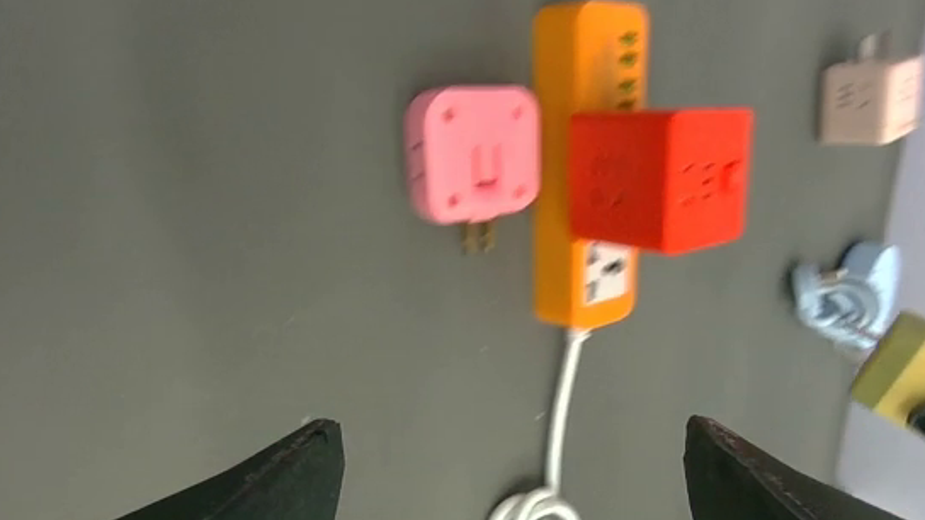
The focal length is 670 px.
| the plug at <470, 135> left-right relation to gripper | left |
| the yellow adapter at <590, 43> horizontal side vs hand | right |
